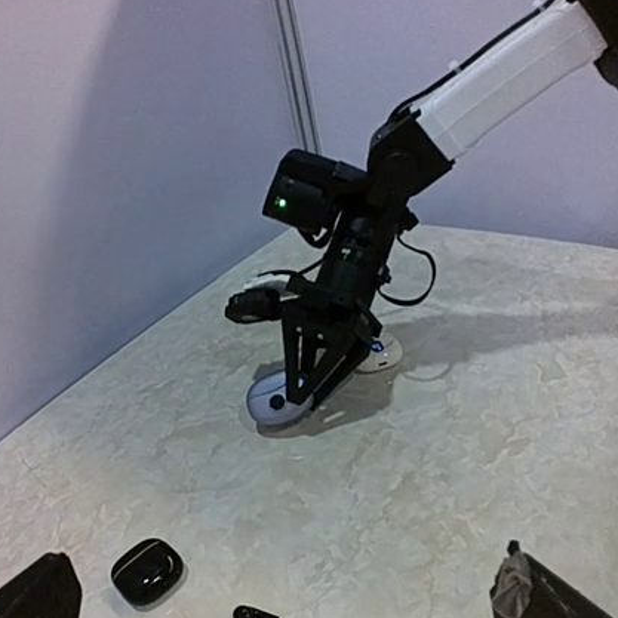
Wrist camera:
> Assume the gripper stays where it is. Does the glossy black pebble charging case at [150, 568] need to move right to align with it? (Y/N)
Y
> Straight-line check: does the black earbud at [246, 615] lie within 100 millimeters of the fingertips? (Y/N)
N
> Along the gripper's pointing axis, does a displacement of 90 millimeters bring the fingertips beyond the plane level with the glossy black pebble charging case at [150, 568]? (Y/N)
N
